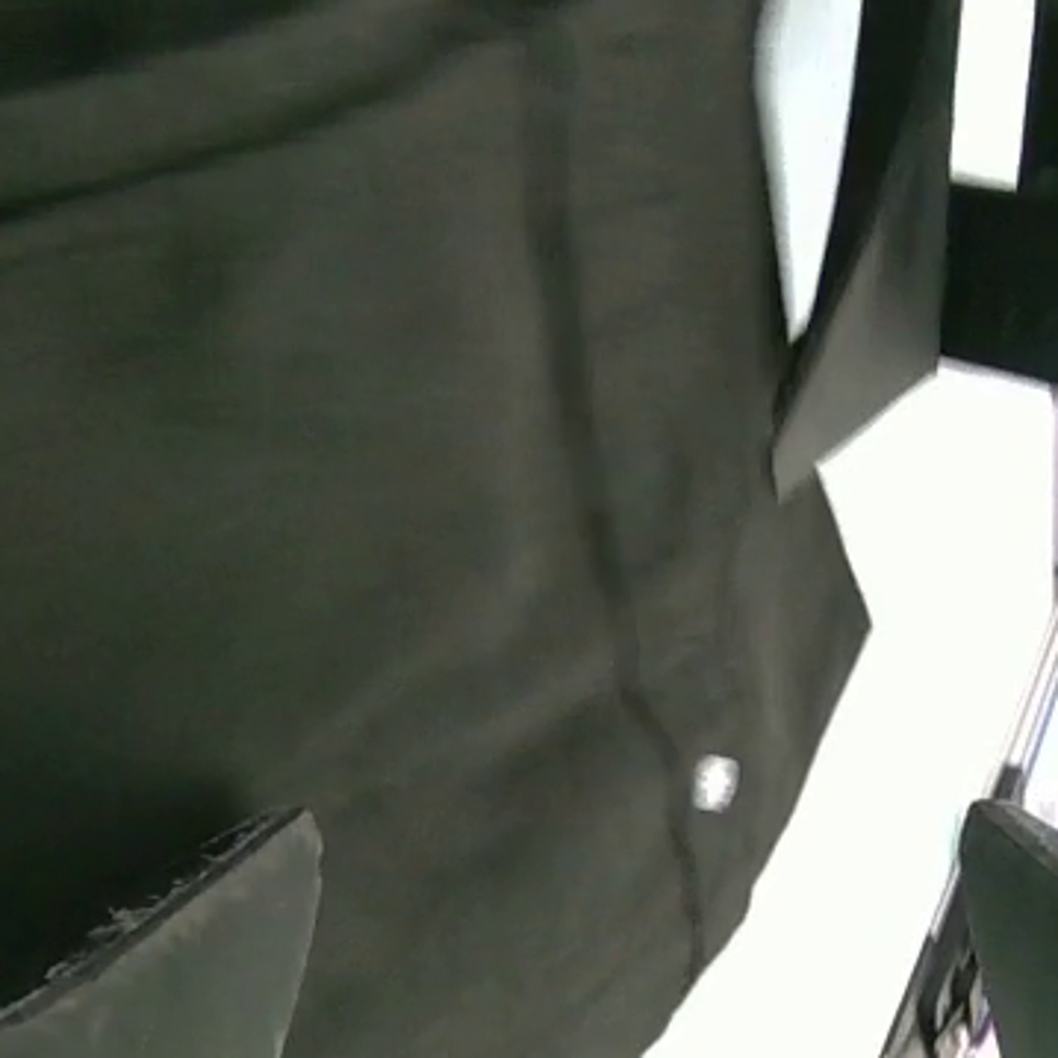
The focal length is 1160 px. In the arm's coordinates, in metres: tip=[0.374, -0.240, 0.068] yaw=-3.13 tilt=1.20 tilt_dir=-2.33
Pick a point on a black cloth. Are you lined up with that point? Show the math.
Black cloth: at (234, 387)
Spot straight below the gripper: (375, 775)
Error right in the image ≈ -0.025 m
Error up in the image ≈ 0.053 m
Image right, in the arm's axes = (cos(yaw), sin(yaw)) = (cos(-3.13), sin(-3.13)) = (-1.000, -0.012)
Image up, in the arm's axes = (-sin(yaw), cos(yaw)) = (0.012, -1.000)
Move = error right · image right + error up · image up = -0.025 · (-1.000, -0.012) + 0.053 · (0.012, -1.000) = (0.026, -0.053) m
New position = tip + move = (0.374, -0.240) + (0.026, -0.053) = (0.400, -0.293) m
Distance to move = √(0.026² + (-0.053)²) = 0.059 m
Lined up (within 0.02 m)? 0.059 ≥ 0.02, so no
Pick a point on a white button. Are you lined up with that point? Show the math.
White button: at (717, 773)
Spot straight below the gripper: (375, 775)
Error right in the image ≈ 0.124 m
Error up in the image ≈ -0.026 m
Image right, in the arm's axes = (cos(yaw), sin(yaw)) = (cos(-3.13), sin(-3.13)) = (-1.000, -0.012)
Image up, in the arm's axes = (-sin(yaw), cos(yaw)) = (0.012, -1.000)
Move = error right · image right + error up · image up = 0.124 · (-1.000, -0.012) + (-0.026) · (0.012, -1.000) = (-0.124, 0.025) m
New position = tip + move = (0.374, -0.240) + (-0.124, 0.025) = (0.250, -0.215) m
Distance to move = √((-0.124)² + 0.025²) = 0.126 m
Lined up (within 0.02 m)? 0.126 ≥ 0.02, so no
